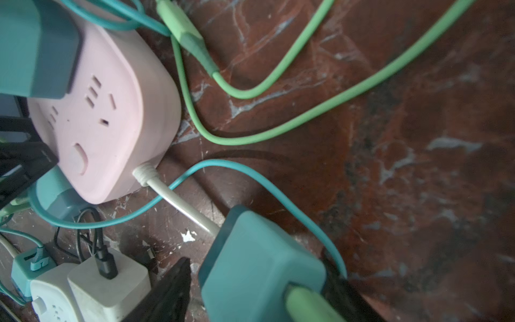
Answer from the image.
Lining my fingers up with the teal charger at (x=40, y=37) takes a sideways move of 9.1 cm to the left.
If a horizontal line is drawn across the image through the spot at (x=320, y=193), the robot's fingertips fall below it.
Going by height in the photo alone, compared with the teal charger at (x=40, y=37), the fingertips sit lower.
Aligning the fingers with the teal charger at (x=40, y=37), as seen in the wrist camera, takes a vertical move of 9.7 cm up.
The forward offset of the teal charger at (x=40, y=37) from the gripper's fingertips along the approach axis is 3.3 cm.
